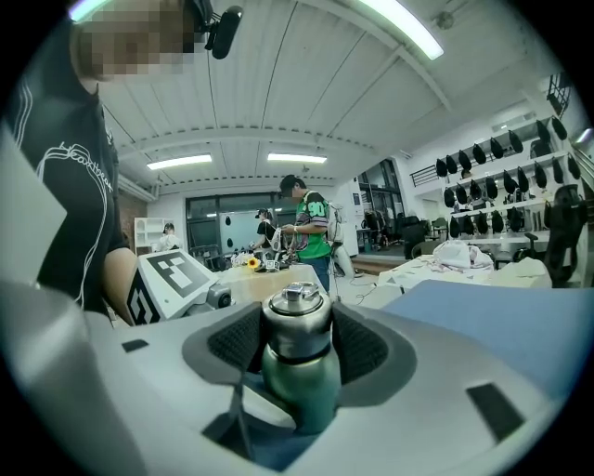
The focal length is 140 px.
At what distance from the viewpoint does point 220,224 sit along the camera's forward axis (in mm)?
3764

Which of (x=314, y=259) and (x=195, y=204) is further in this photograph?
(x=195, y=204)

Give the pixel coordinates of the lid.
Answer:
(297, 326)

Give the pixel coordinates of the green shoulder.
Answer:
(299, 382)

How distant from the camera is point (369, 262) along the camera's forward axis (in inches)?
123.92

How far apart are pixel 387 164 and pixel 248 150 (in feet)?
21.107

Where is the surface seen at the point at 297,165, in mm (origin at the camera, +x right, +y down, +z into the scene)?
(38, -1811, 3418)

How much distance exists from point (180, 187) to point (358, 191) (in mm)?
5806

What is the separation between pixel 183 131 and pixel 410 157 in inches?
364.36

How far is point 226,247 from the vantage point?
3804 millimetres

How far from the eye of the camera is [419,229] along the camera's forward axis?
1999 mm

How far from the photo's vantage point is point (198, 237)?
353.8 cm

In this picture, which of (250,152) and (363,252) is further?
(363,252)

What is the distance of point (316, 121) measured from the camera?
1.934m

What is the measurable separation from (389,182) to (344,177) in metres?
3.156

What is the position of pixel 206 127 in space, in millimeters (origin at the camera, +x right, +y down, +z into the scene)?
(-1404, -1692, 1650)

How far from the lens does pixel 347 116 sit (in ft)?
6.003

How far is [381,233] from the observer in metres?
4.622

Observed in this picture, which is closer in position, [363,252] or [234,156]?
[234,156]
